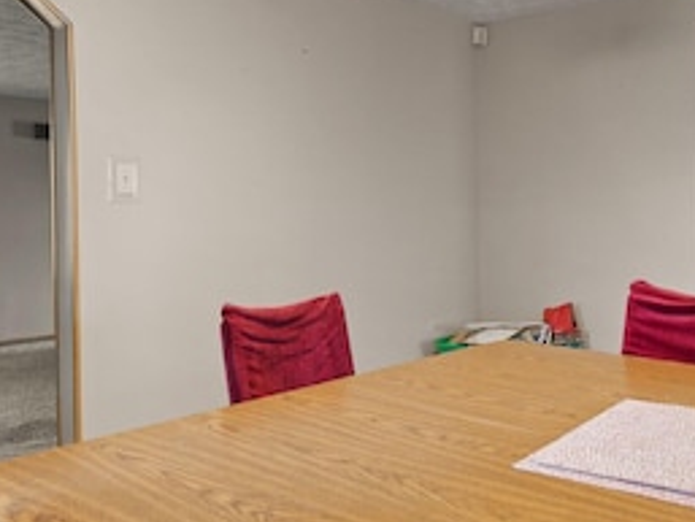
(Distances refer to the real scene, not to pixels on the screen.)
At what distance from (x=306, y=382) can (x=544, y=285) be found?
7.77 feet

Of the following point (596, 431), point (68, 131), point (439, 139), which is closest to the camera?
point (596, 431)

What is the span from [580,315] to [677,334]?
1805 millimetres

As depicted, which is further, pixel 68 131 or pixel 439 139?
pixel 439 139

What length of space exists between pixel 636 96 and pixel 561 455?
290 cm

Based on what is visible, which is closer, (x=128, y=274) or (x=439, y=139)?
(x=128, y=274)

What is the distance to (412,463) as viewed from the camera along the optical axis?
1238 millimetres

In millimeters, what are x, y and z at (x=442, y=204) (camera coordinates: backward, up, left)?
(-4166, 335, -576)

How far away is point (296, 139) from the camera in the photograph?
3.43 metres

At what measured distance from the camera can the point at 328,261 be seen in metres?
3.59

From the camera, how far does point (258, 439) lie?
55.5 inches

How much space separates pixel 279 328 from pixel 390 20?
7.74 ft

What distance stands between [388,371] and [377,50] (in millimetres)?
2304

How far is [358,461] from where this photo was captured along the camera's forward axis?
127cm

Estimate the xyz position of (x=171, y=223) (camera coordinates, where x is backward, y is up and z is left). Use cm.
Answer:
(-301, 16, 67)

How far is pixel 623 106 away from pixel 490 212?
1023 mm

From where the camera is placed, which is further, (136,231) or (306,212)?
(306,212)

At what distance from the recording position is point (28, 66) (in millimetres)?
5855

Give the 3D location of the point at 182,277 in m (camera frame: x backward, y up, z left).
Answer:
(-3.04, -0.06, 0.64)

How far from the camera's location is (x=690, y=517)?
94cm

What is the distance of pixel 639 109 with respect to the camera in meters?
3.57

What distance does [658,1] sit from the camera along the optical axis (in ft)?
11.4

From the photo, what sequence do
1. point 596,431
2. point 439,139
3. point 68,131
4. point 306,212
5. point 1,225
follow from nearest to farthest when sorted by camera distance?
point 596,431 < point 68,131 < point 306,212 < point 439,139 < point 1,225
